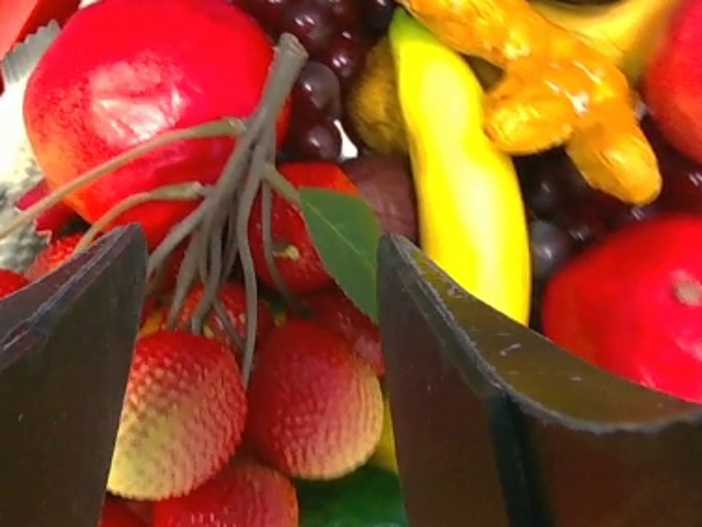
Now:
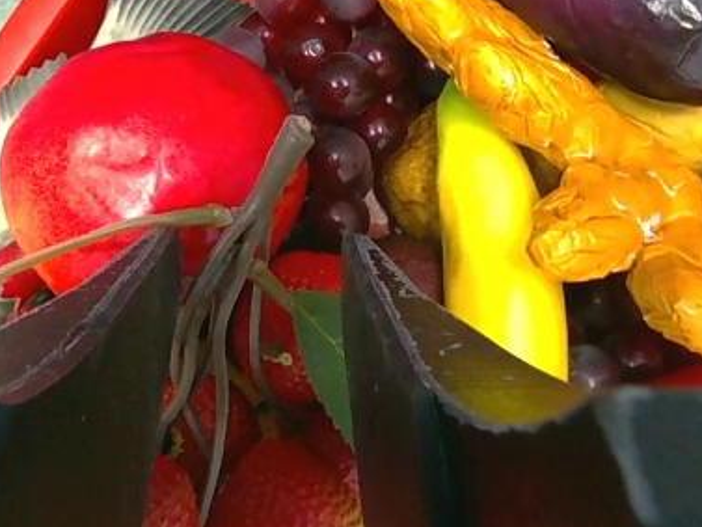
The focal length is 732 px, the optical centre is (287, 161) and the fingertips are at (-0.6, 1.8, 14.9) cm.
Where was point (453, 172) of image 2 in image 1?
[411, 83]
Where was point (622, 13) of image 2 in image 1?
out of view
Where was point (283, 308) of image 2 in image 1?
[292, 202]
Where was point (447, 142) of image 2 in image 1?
[403, 59]
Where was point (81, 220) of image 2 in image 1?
[109, 145]
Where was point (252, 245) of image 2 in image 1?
[263, 150]
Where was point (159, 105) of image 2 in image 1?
[163, 39]
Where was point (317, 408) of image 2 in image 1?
[329, 288]
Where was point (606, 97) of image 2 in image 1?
[533, 7]
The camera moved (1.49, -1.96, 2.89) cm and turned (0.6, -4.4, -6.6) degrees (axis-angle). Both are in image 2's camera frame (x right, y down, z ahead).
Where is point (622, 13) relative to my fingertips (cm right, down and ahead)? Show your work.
Match in image 1: out of view, so can't triangulate
Depth by eye ≈ 19.6 cm
Right of the camera = (x - centre x) × depth / focal length = (622 - 287) × 19.6 / 732 = 9.0 cm
Down from the camera = (y - centre y) × depth / focal length = (13 - 161) × 19.6 / 732 = -4.0 cm
Offset = (right, down, depth) - fingertips = (9.0, -4.0, 19.6) - (-0.6, 1.8, 14.9) = (9.6, -5.8, 4.7) cm
Between the fingers? no
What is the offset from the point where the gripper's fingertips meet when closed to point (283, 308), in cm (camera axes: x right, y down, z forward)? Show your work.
Match in image 1: (292, 202)
Lens distortion: small
With the camera's turn undone = (292, 202) rotated by (-0.6, 4.4, 6.6) degrees = (343, 213)
Disparity in y = 213 - 308 = -95 px
Pixels from centre = 213 - 161 = 52 px
Depth = (focal length × move down - pixels from centre × move ahead) / disparity = (732 × (-1.96) - 52 × 2.89) / (-95) = (-1434.72 - 150.28) / (-95) = -1585 / (-95) = 16.7 cm
Right of the camera = (x - centre x) × depth / focal length = (283 - 287) × 16.7 / 732 = -0.1 cm
Down from the camera = (y - centre y) × depth / focal length = (308 - 161) × 16.7 / 732 = 3.4 cm
Offset = (right, down, depth) - fingertips = (-0.1, 3.4, 16.7) - (-0.6, 1.8, 14.9) = (0.5, 1.6, 1.8) cm
Between the fingers? no
